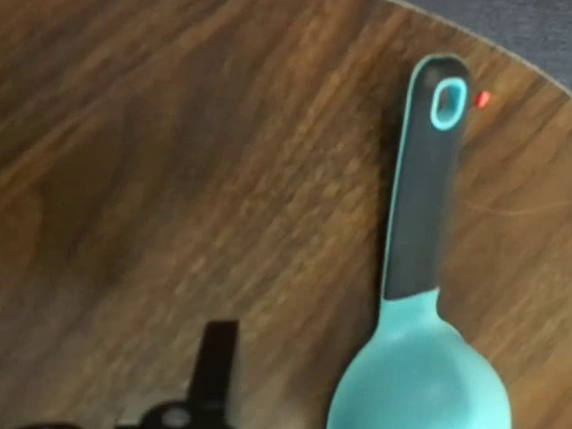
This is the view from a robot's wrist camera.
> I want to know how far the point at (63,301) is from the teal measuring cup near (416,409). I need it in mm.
110 mm
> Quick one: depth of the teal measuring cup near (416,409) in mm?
219 mm
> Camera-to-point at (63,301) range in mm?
180 mm
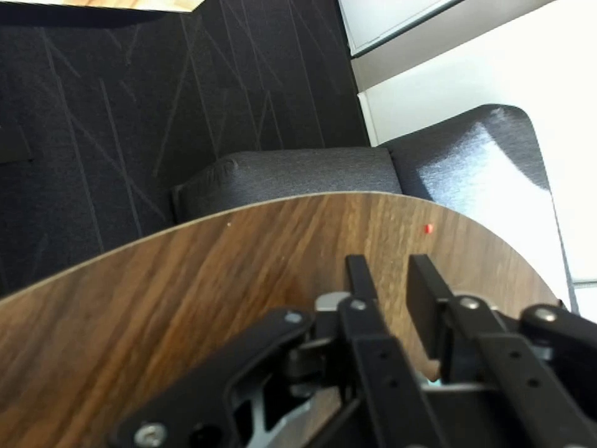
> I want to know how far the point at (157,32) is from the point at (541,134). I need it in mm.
1253 mm
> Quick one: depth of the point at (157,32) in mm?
1322 mm
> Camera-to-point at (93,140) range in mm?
1153 mm
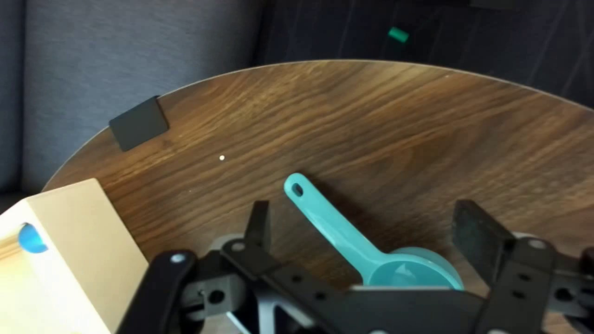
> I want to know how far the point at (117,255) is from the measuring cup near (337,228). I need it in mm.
189 mm
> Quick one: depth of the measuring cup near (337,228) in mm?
222 mm
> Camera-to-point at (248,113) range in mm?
254 mm
